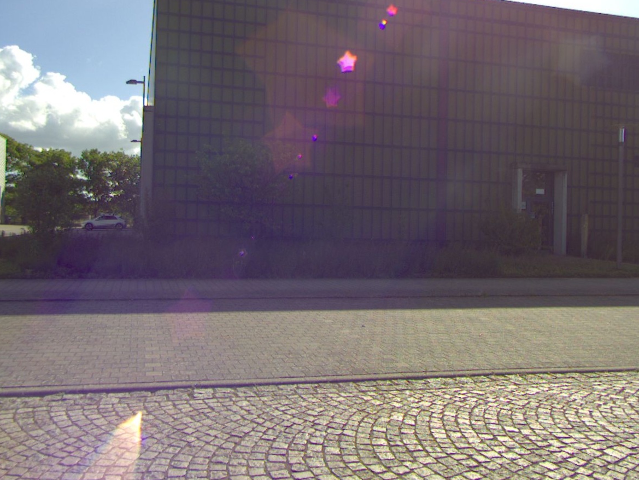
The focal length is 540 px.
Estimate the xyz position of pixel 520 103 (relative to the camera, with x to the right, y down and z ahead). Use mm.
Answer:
(8382, -5545, 23359)

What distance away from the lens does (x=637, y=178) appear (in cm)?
2553

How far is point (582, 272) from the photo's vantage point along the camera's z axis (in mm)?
14398

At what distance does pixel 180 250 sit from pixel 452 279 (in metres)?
6.04

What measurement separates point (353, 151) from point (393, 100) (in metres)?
2.64

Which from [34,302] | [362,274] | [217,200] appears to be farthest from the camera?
[217,200]

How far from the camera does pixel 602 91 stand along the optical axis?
24.7 m

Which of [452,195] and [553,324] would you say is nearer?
[553,324]

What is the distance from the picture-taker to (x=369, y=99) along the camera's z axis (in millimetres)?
21074

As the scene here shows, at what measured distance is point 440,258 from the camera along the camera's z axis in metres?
14.4

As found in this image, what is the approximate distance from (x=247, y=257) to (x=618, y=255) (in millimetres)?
12375

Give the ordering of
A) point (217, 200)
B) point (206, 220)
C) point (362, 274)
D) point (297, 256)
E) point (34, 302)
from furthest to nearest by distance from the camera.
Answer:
point (206, 220) > point (217, 200) > point (297, 256) > point (362, 274) > point (34, 302)

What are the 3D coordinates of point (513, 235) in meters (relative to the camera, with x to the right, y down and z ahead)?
(6.53, -0.17, 19.12)

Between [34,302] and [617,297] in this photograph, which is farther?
[617,297]

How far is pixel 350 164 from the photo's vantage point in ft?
68.6

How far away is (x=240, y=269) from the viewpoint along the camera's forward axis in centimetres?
1260

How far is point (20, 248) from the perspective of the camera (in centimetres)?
1148

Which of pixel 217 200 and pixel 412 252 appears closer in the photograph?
pixel 412 252

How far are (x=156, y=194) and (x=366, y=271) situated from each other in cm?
654

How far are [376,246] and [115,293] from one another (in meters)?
7.10

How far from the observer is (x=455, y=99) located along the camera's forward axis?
22326 mm

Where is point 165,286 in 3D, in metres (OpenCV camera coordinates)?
(-2.70, 0.79, 9.24)

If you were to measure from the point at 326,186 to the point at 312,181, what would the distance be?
2812mm
